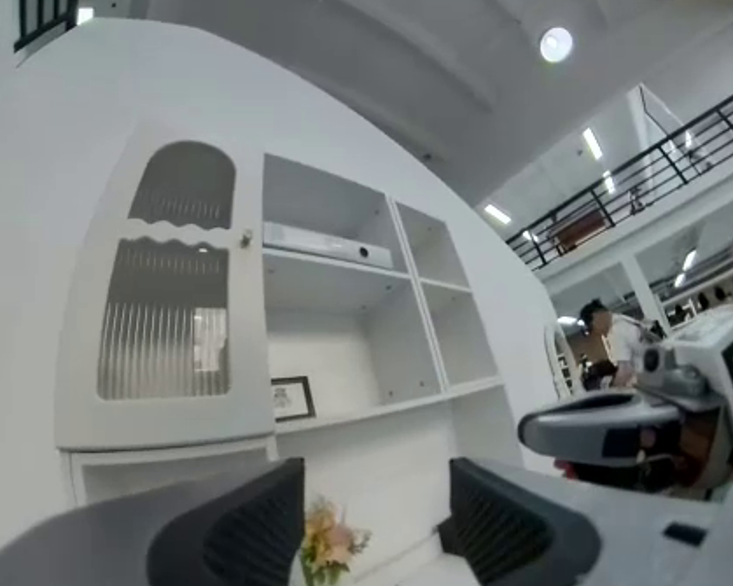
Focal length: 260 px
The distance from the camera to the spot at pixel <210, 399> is 311 millimetres.
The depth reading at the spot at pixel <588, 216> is 3629 millimetres.
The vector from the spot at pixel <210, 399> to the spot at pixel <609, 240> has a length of 4848 millimetres.
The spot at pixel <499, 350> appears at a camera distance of 1270 millimetres.
